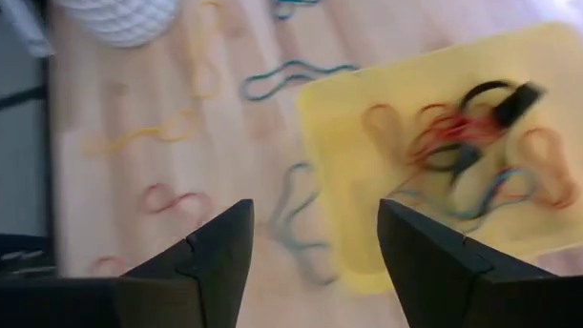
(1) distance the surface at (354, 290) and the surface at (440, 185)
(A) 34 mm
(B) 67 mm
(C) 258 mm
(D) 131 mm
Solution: (D) 131 mm
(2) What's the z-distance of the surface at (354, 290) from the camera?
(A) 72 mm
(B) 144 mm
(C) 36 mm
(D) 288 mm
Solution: (D) 288 mm
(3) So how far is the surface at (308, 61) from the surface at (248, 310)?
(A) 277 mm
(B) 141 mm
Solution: (A) 277 mm
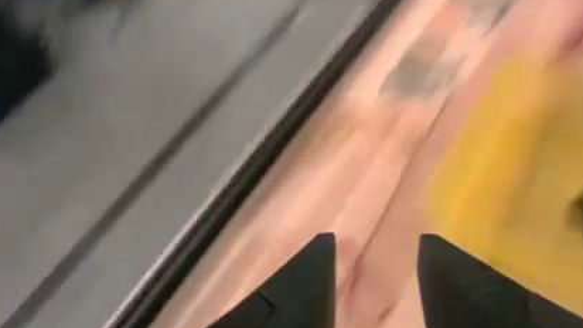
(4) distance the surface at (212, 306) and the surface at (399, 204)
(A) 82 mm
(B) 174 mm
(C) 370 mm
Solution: (B) 174 mm
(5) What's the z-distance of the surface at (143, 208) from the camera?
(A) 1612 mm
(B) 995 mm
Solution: (A) 1612 mm
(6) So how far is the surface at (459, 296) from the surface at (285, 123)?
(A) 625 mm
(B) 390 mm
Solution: (B) 390 mm
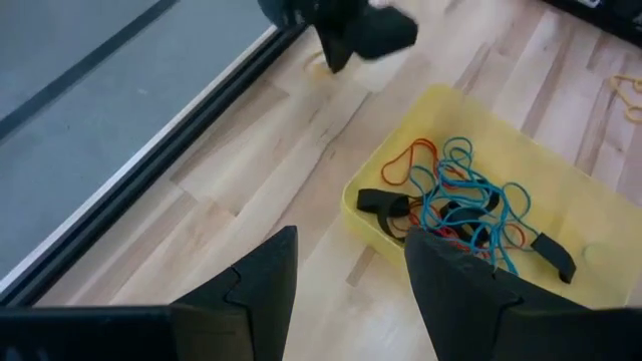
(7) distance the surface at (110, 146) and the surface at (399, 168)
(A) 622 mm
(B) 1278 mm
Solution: (B) 1278 mm
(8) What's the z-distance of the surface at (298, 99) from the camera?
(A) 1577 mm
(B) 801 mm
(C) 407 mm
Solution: (C) 407 mm
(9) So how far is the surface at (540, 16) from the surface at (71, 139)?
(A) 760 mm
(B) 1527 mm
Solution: (B) 1527 mm
